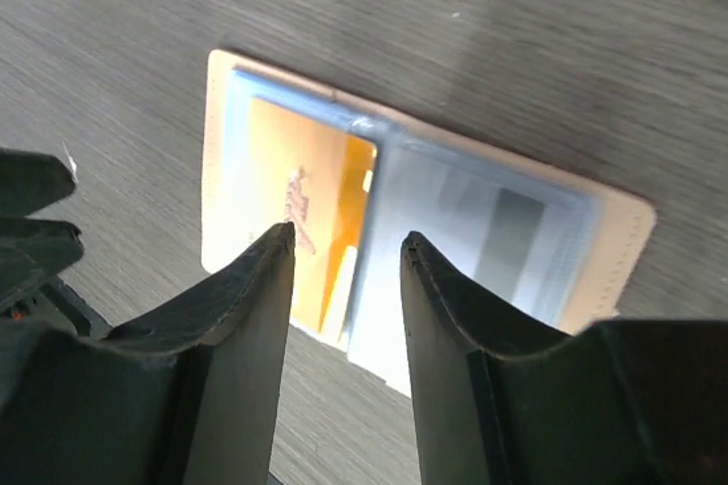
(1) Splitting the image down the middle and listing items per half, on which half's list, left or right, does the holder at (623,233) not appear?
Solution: left
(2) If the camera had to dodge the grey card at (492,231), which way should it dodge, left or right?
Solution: left
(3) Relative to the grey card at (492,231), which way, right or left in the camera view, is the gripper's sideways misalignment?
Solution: left
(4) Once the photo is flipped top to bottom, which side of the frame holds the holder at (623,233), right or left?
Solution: right
